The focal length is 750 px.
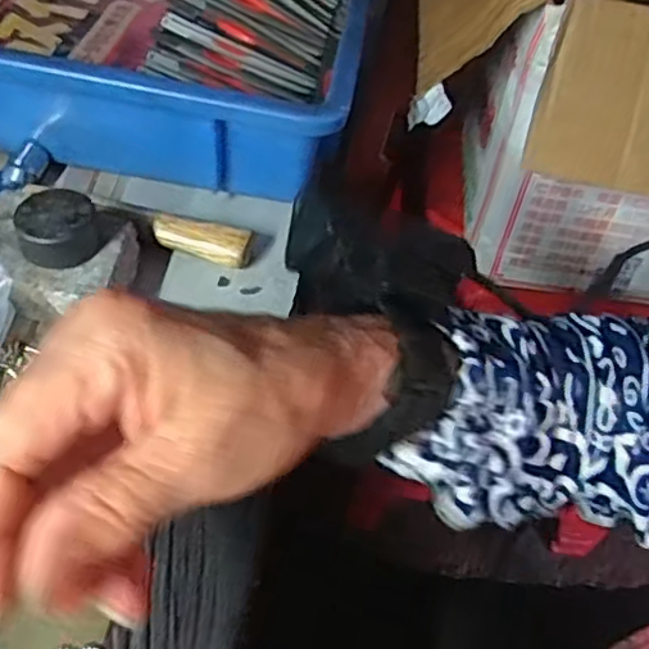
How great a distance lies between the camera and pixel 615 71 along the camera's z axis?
0.447 m

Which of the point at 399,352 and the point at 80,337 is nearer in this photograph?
the point at 80,337

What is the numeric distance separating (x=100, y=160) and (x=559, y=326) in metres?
0.284

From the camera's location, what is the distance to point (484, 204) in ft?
1.850

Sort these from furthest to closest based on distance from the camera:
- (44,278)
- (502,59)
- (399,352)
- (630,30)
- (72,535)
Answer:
(502,59) > (630,30) > (44,278) > (399,352) > (72,535)

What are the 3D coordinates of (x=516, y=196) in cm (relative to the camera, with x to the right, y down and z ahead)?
(14.1, -9.4, 55.0)

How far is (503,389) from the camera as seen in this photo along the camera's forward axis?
28.6 cm

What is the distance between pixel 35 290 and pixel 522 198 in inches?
13.79

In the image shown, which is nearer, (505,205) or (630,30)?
(630,30)

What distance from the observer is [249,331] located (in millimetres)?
220

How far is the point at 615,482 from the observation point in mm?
342

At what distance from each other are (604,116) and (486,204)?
0.128 m

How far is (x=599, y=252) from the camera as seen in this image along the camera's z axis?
22.71 inches

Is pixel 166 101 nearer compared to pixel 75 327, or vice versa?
pixel 75 327

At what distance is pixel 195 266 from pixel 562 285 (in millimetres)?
330

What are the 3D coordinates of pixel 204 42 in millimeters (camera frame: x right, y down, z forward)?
(-75, -177, 466)

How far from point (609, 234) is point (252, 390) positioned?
1.421 feet

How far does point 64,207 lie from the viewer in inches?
14.35

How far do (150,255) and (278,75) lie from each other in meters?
0.152

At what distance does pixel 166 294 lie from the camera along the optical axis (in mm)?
411

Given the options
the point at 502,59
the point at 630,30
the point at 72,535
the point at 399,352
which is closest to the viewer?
the point at 72,535

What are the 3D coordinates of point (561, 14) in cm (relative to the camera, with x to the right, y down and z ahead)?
(14.2, -18.6, 44.6)

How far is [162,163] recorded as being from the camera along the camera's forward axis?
446mm
